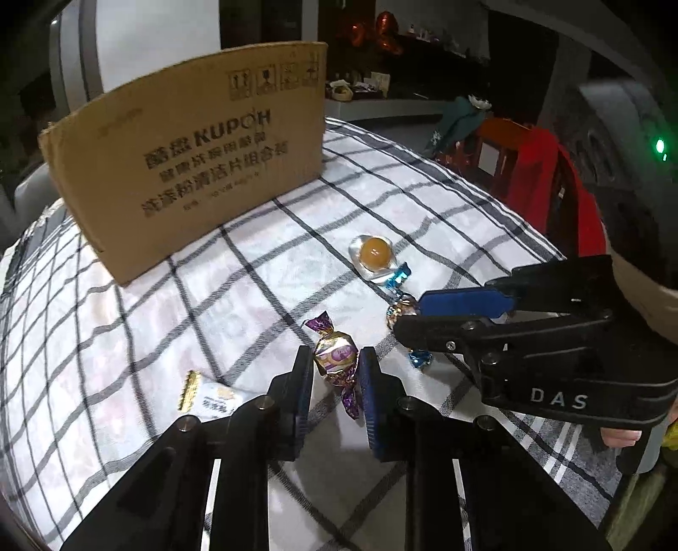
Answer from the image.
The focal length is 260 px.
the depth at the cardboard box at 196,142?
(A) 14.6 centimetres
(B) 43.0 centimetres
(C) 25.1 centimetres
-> A
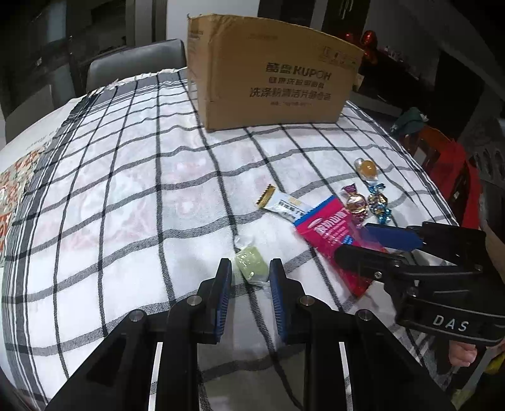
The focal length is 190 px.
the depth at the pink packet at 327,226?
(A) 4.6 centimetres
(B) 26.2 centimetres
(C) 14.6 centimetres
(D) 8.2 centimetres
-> C
